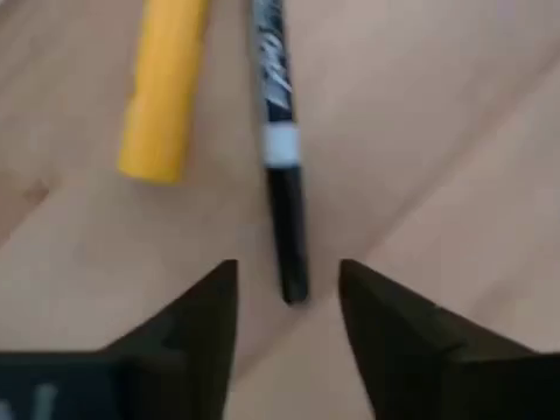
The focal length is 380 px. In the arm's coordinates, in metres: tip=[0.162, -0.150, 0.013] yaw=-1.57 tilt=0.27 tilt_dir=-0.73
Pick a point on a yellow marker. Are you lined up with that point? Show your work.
Yellow marker: at (163, 93)
Where the gripper would land: (278, 263)
Error right in the picture ≈ -0.035 m
Error up in the picture ≈ 0.052 m
Picture right, in the arm's axes = (cos(yaw), sin(yaw)) = (cos(-1.57), sin(-1.57)) = (0.001, -1.000)
Picture up, in the arm's axes = (-sin(yaw), cos(yaw)) = (1.000, 0.001)
Move = error right × picture right + error up × picture up = -0.035 × (0.001, -1.000) + 0.052 × (1.000, 0.001) = (0.052, 0.035) m
New position = tip + move = (0.162, -0.150) + (0.052, 0.035) = (0.214, -0.115) m
Distance to move = √(0.052² + 0.035²) = 0.063 m
Lined up (within 0.02 m)? 0.063 ≥ 0.02, so no
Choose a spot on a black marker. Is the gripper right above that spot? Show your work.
Black marker: at (280, 175)
Where the gripper would land: (278, 263)
Error right in the picture ≈ 0.000 m
Error up in the picture ≈ 0.029 m
Picture right, in the arm's axes = (cos(yaw), sin(yaw)) = (cos(-1.57), sin(-1.57)) = (0.001, -1.000)
Picture up, in the arm's axes = (-sin(yaw), cos(yaw)) = (1.000, 0.001)
Move = error right × picture right + error up × picture up = 0.000 × (0.001, -1.000) + 0.029 × (1.000, 0.001) = (0.029, 0.000) m
New position = tip + move = (0.162, -0.150) + (0.029, 0.000) = (0.191, -0.150) m
Distance to move = √(0.029² + 0.000²) = 0.029 m
Lined up (within 0.02 m)? 0.029 ≥ 0.02, so no
